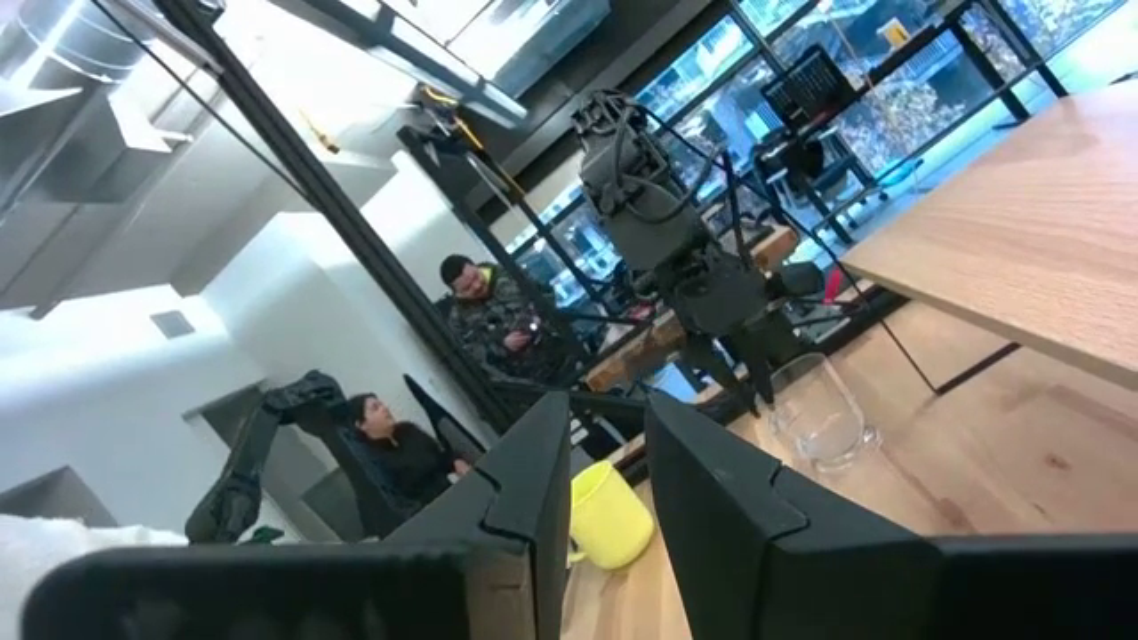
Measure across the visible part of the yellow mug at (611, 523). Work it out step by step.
Real span ~ 10.4 cm
Endpoints: (611, 568), (613, 468)
Span in pixels = sqrt((613 - 611)**2 + (568 - 468)**2) = 100 px
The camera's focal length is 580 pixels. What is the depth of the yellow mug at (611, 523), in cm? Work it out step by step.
Distance from the camera = focal length * real span / span in pixels = 580 * 10.4 / 100 = 60.3 cm
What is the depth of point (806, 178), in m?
3.796
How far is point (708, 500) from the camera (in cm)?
7.8
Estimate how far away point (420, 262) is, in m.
3.987
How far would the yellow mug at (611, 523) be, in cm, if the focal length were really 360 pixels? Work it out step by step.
Distance from the camera = focal length * real span / span in pixels = 360 * 10.4 / 100 = 37.4 cm
